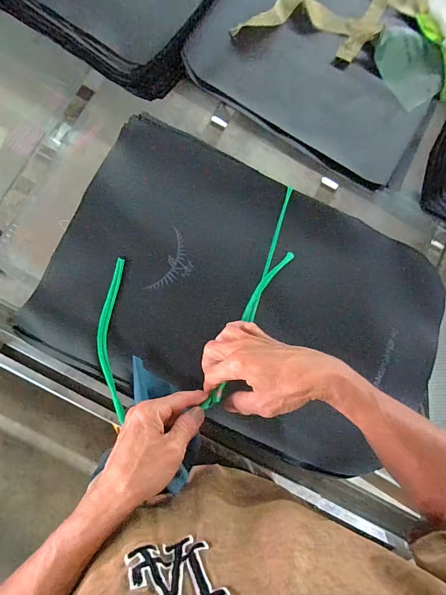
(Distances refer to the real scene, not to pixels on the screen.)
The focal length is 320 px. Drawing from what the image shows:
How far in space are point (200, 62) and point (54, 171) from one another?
1.006 feet

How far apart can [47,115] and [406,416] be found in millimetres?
649

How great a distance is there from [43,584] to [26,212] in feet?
1.57

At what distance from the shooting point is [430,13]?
2.169ft

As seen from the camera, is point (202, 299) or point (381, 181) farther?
point (381, 181)

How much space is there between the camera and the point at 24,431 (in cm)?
104.9

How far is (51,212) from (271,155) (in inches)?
15.11

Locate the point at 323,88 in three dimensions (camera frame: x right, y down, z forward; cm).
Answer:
(17.9, -37.6, 62.9)

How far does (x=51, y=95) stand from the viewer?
53.1 cm

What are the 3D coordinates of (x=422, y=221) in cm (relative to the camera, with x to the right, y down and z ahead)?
(34.1, -12.7, 59.2)

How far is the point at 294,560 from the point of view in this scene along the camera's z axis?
20.8 centimetres

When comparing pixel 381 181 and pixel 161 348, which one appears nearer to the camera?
pixel 161 348

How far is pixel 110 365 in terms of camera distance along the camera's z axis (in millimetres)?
370

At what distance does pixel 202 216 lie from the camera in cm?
43.8

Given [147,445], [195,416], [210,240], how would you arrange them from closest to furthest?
1. [147,445]
2. [195,416]
3. [210,240]

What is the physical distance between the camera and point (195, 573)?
0.682 ft

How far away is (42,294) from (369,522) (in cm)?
55.1

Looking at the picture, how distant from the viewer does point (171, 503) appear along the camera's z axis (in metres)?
0.30

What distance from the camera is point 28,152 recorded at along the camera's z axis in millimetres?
513

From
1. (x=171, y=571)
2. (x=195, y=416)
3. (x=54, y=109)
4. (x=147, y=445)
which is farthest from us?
(x=54, y=109)

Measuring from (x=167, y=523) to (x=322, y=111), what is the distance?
0.67 m

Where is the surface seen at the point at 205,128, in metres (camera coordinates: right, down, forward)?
(-0.032, -0.289, 0.579)

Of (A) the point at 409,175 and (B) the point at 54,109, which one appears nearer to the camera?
(B) the point at 54,109
